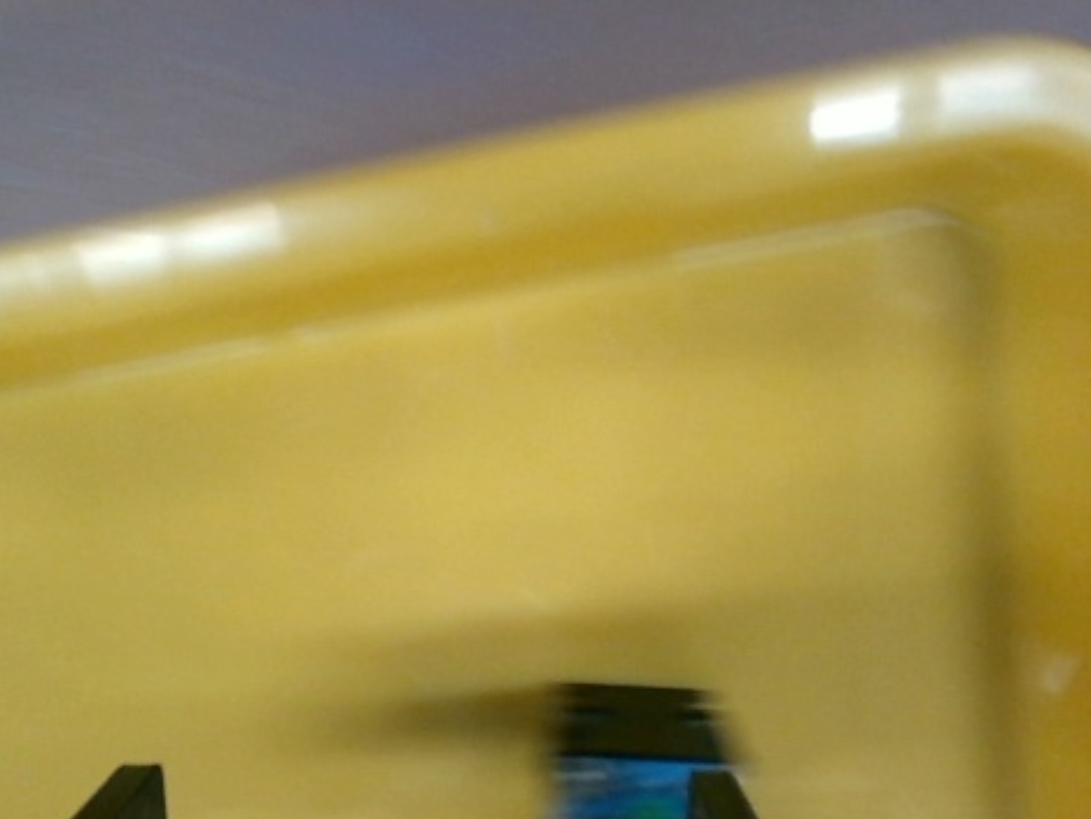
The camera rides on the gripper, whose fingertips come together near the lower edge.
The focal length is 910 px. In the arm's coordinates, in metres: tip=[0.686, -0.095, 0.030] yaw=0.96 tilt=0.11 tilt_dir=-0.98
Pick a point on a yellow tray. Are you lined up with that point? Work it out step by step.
Yellow tray: at (803, 395)
Spot straight below the gripper: (451, 701)
Error right in the image ≈ 0.072 m
Error up in the image ≈ 0.068 m
Image right, in the arm's axes = (cos(yaw), sin(yaw)) = (cos(0.96), sin(0.96)) = (0.574, 0.819)
Image up, in the arm's axes = (-sin(yaw), cos(yaw)) = (-0.819, 0.574)
Move = error right · image right + error up · image up = 0.072 · (0.574, 0.819) + 0.068 · (-0.819, 0.574) = (-0.014, 0.098) m
Goal = tip + move = (0.686, -0.095) + (-0.014, 0.098) = (0.672, 0.003) m
Length of the move = √((-0.014)² + 0.098²) = 0.099 m
Lined up (within 0.02 m)? 0.099 ≥ 0.02, so no
